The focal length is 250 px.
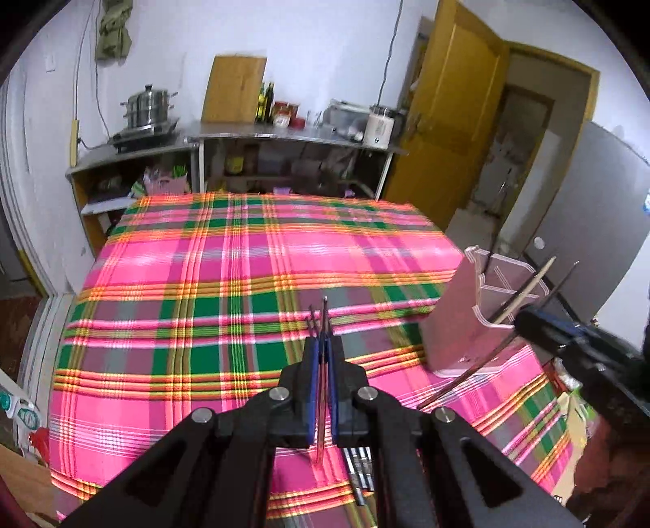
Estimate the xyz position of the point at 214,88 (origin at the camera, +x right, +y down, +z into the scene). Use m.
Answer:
(-0.603, -1.080, 1.012)

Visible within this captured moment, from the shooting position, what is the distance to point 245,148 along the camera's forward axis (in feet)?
4.161

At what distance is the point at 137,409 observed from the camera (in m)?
0.180

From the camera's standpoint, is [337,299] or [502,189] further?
[502,189]

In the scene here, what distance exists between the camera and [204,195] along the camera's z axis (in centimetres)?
50.6

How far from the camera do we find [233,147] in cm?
122.9

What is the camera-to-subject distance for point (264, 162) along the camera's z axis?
1363mm

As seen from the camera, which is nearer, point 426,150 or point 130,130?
point 130,130

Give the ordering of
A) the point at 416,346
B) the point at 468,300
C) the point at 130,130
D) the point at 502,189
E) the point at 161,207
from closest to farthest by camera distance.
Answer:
the point at 468,300, the point at 416,346, the point at 161,207, the point at 130,130, the point at 502,189

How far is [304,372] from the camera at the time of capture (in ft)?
0.299

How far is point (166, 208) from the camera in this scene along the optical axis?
44.6 cm

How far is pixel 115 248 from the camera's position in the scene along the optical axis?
33.2 centimetres

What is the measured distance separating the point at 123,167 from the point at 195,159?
44.4 cm

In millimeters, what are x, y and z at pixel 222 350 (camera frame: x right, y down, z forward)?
(-111, 80, 258)

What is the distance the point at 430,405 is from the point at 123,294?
0.429 m

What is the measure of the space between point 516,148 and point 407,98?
9.035 ft

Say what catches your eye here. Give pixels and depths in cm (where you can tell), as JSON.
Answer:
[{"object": "thin metal chopstick", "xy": [323, 308]}, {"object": "plaid table", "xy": [195, 292], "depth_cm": 30.9}, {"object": "pink holder", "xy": [454, 325], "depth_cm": 26.3}]

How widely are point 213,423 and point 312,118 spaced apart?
1653 millimetres
